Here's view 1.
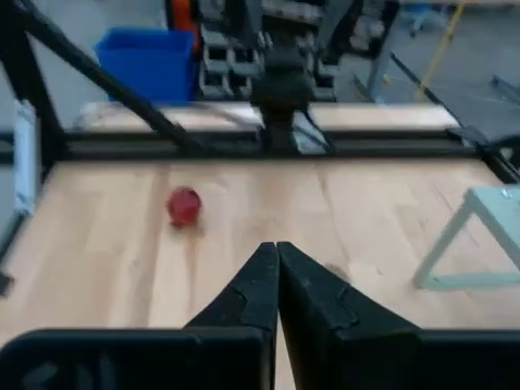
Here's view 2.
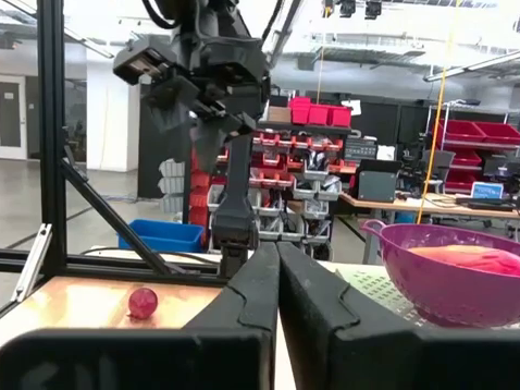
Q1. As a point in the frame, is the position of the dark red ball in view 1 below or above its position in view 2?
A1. above

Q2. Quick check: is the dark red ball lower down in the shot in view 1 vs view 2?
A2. no

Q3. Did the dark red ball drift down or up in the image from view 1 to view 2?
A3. down

